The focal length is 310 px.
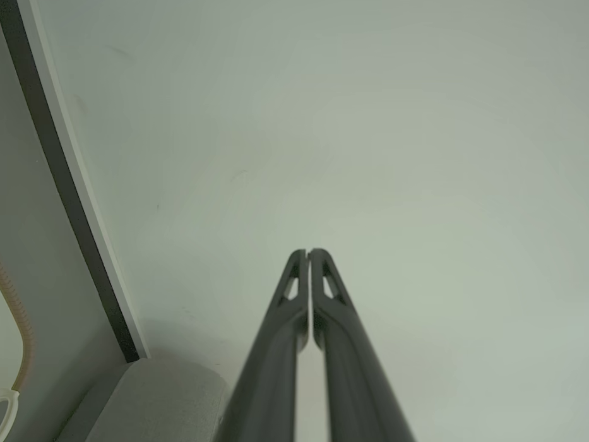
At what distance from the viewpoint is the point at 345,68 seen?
0.521 meters

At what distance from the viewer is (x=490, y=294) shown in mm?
718

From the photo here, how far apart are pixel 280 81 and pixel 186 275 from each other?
47.3 centimetres

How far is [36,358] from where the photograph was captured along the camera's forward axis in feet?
1.862

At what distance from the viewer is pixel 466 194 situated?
61.1 cm

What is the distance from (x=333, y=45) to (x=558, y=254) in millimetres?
659

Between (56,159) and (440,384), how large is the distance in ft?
3.648

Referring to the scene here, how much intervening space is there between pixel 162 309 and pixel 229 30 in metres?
0.642

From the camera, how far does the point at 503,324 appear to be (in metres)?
0.756

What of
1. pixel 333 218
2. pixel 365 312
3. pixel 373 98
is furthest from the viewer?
pixel 365 312

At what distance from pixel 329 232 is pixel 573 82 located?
1.668 feet

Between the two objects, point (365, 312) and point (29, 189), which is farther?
point (365, 312)

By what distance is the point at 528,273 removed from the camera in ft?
2.243

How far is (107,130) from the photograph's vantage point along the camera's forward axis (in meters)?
0.580

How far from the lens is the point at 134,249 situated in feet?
2.287

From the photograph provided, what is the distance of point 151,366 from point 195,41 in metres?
0.675

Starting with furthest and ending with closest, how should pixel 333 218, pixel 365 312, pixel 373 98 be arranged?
pixel 365 312
pixel 333 218
pixel 373 98

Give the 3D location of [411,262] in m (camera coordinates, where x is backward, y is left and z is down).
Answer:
(-0.689, -0.268, 0.095)

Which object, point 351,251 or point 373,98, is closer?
point 373,98

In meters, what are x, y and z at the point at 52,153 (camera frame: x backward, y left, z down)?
(-0.598, 0.470, -0.131)

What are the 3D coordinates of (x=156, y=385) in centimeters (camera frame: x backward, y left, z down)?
(-64.4, 29.6, 35.3)

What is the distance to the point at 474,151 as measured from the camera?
0.573 metres

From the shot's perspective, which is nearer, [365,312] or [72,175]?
[72,175]
